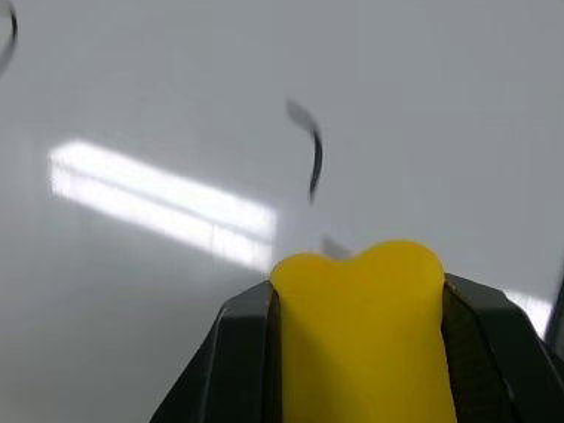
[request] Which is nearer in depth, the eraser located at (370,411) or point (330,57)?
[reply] The eraser located at (370,411).
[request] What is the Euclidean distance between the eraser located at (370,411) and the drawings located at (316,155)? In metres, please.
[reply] About 0.078 meters.
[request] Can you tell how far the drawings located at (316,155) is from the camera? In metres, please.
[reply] About 0.151 meters.
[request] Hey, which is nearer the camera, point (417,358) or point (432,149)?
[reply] Point (417,358).
